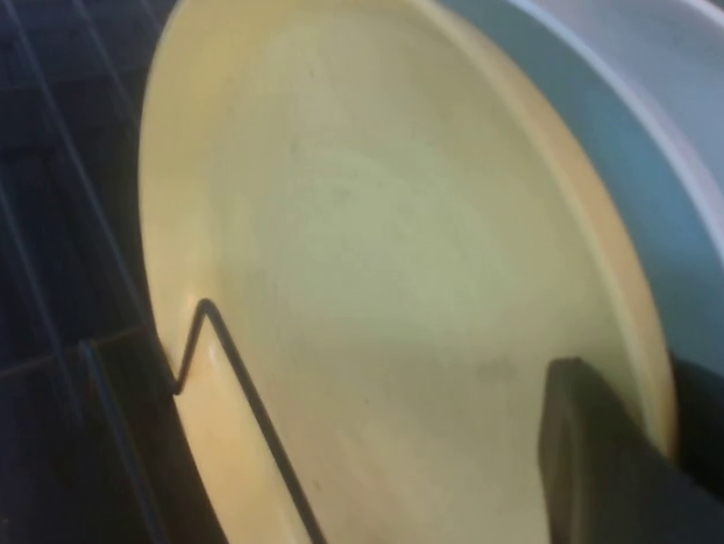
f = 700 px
pixel (589,466) depth (inches): 3.2
pixel (105,150) → pixel (92,58) length (inches): 2.4
pixel (222,89) → pixel (589,466) length (inches): 5.6
